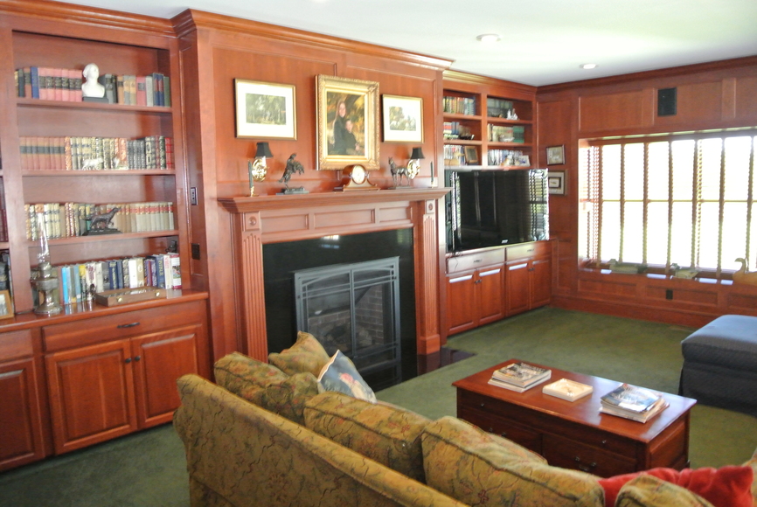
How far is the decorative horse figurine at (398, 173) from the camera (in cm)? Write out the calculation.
Edge pixels: (391, 156), (397, 186)
Real span: about 26.3 cm
Span in the image = sqrt((397 - 391)^2 + (186 - 156)^2) = 31 px
Focal length: about 570 px
Distance from the camera = focal length * real span / span in the image = 570 * 26.3 / 31 = 483.6 cm
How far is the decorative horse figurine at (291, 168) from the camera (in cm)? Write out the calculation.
Edge pixels: (296, 154), (278, 181)
Real span: about 23.8 cm
Span in the image = sqrt((296 - 278)^2 + (181 - 154)^2) = 32 px
Distance from the camera = focal length * real span / span in the image = 570 * 23.8 / 32 = 423.9 cm
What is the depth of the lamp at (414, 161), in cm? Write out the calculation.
Edge pixels: (420, 147), (409, 179)
Real span: about 31.3 cm
Span in the image = sqrt((420 - 409)^2 + (179 - 147)^2) = 34 px
Distance from the camera = focal length * real span / span in the image = 570 * 31.3 / 34 = 524.7 cm
